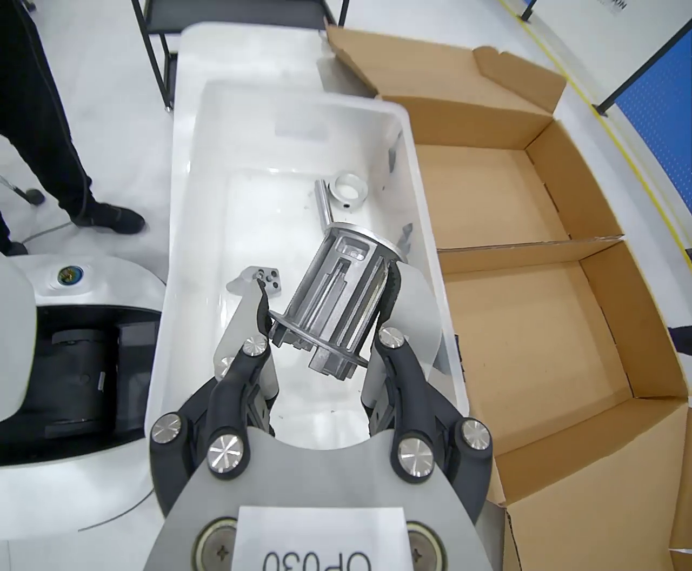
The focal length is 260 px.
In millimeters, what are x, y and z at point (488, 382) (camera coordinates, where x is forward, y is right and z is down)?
(281, 172, 107)

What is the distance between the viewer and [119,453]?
45.9cm

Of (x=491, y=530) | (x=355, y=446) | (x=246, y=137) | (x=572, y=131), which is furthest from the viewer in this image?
(x=572, y=131)

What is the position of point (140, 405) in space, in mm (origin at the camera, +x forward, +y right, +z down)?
(545, -404, 253)

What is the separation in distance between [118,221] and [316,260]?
1.09 metres

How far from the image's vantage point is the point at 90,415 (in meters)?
0.50

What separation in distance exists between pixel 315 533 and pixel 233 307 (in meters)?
0.23

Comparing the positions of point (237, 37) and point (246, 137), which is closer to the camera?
point (246, 137)

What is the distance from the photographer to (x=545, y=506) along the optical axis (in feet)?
0.62

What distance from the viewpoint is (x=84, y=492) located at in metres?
0.42

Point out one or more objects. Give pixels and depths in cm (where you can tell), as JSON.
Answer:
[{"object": "metal ring", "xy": [350, 190]}, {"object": "clear plastic bin", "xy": [187, 215]}, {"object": "small perforated block", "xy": [270, 281]}, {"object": "grey ribbed metal cylinder housing", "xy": [338, 286], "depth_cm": 11.5}]

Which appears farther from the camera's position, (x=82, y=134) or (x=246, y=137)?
(x=82, y=134)

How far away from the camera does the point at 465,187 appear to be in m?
0.37

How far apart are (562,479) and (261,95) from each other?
1.396 feet

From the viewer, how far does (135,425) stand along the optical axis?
0.53 metres

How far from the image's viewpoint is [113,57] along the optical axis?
1247 mm

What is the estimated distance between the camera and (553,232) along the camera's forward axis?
382 millimetres

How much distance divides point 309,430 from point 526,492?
182 mm
